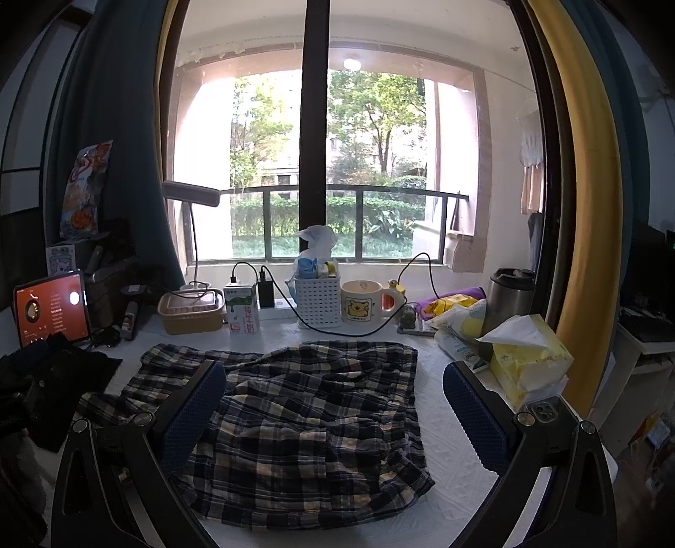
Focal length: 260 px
For the yellow tissue box seen at column 532, row 367 versus the white basket seen at column 319, row 299, closer to the camera is the yellow tissue box.
Measured from the camera, the white-covered table seen at column 443, row 476 is 20.8 centimetres away.
The bear mug seen at column 365, row 302 is at a depth of 55.0 centimetres.
From the viewpoint of this photo, the desk lamp seen at column 192, row 196 is 48.2 centimetres away.
The distance from the camera to point column 278, row 301 is 63.8 centimetres.
The z-distance from the camera to the lunch container seen at column 192, row 312 is 50.1 centimetres.
The milk carton seen at column 243, row 308 has a depth from the camera of 52.2 centimetres.
